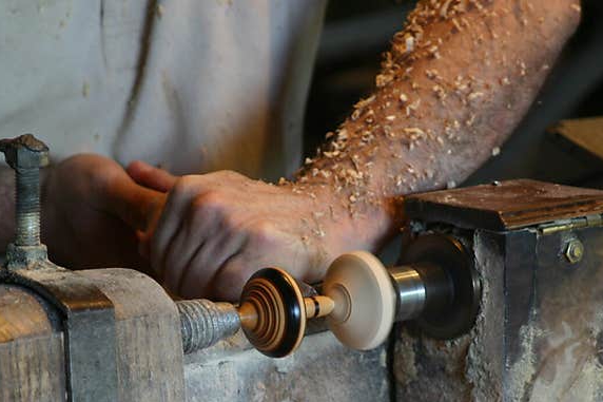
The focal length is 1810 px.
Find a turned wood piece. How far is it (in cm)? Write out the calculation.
Position in the image: (338, 304)
Endpoints: (239, 317), (395, 295)
Apparent size = √((395 − 239)² + (317 − 295)²) = 158 px
Actual size ≈ 8.1 cm
Distance from the camera = focal length × actual size / apparent size = 1810 × 8.1 / 158 = 92.8 cm
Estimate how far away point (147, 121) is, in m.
1.289
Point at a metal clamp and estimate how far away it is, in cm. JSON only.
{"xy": [65, 299], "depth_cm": 79.3}
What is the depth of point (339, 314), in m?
0.944
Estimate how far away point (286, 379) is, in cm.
98.4
